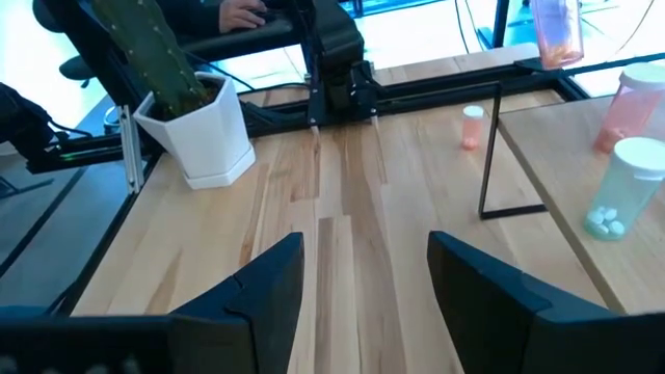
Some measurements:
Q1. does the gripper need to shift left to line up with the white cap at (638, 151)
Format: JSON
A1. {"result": false}

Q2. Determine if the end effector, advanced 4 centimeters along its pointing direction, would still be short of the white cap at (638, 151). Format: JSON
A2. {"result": true}

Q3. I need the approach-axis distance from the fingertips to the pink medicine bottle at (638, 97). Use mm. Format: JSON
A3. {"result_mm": 135}

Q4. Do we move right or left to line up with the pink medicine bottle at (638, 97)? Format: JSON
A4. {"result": "right"}

